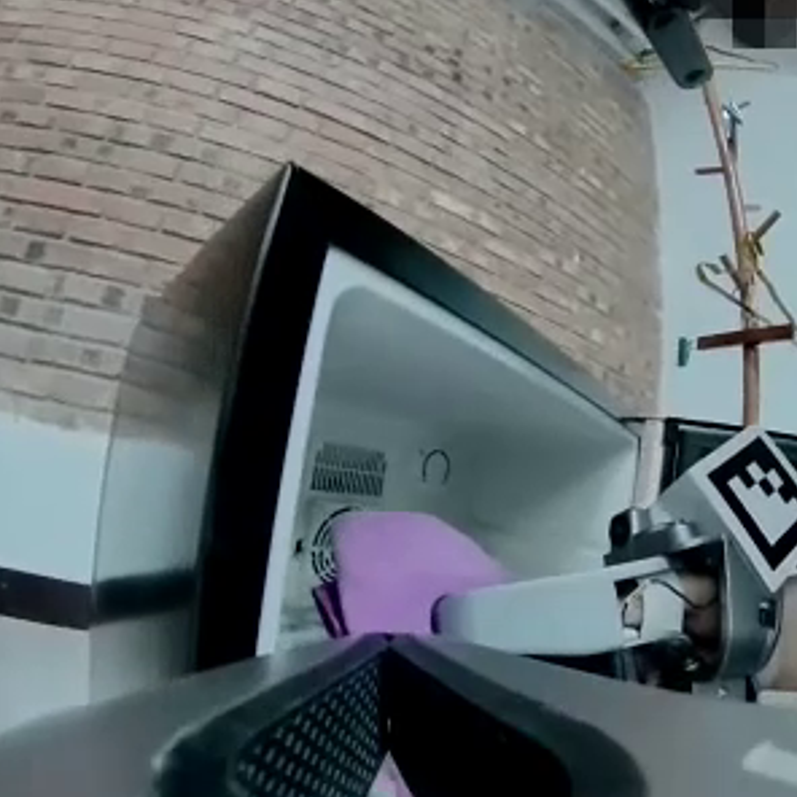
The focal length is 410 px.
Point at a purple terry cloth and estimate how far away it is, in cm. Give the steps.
Pixel: (397, 564)
Edge pixels: (337, 573), (507, 573)
Span in the image = 507 − 337 = 170 px
Physical span ≈ 8.1 cm
Depth = focal length × physical span ÷ span in the image = 410 × 8.1 ÷ 170 = 19.5 cm
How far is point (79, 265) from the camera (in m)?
0.625
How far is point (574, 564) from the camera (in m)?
0.393
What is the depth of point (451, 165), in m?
0.958
